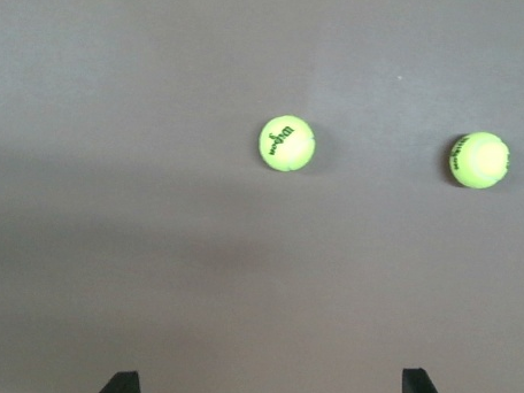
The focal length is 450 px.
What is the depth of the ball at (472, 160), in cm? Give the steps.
Real size ~ 6.8 cm
Edges: (449, 160), (508, 160)
Size in the image = 508 - 449 = 59 px
Distance from the camera = focal length * real size / size in the image = 450 * 6.8 / 59 = 51.9 cm
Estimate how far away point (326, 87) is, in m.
0.574
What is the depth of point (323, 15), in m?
0.559
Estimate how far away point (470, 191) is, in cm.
58.8
